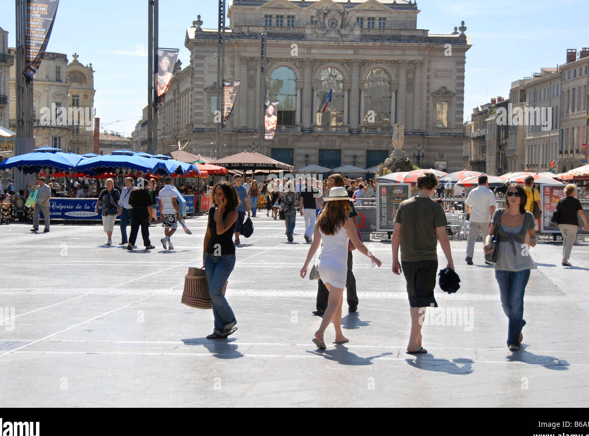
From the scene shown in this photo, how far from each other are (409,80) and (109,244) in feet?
187

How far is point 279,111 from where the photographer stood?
7313 cm

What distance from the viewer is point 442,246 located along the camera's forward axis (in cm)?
757

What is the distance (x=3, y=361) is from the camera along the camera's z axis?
7.01 m

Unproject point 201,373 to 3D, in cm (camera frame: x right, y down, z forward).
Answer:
(-78, 130, 669)

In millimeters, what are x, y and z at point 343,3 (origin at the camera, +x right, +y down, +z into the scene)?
(4722, -20643, 76424)

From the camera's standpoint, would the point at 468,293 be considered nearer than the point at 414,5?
Yes

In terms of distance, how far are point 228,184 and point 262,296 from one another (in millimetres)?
2836

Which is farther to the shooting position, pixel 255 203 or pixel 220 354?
pixel 255 203

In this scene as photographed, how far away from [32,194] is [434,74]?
55.5m

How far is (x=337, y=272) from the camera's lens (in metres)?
7.86

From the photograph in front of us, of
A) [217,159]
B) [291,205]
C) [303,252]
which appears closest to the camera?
[303,252]

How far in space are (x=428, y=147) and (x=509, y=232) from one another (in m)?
66.3

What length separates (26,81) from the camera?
2609cm

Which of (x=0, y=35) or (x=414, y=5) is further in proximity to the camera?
(x=414, y=5)

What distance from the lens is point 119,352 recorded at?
7.43 m

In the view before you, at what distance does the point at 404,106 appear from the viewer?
7281cm

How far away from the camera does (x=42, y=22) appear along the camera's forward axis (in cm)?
2412

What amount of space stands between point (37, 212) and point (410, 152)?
52.9m

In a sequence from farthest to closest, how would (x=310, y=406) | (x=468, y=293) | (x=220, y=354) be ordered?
(x=468, y=293) → (x=220, y=354) → (x=310, y=406)

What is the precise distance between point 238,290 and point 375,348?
13.4ft

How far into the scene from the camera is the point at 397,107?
72870 mm

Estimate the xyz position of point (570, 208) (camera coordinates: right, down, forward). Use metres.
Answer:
(5.46, -0.19, 15.70)
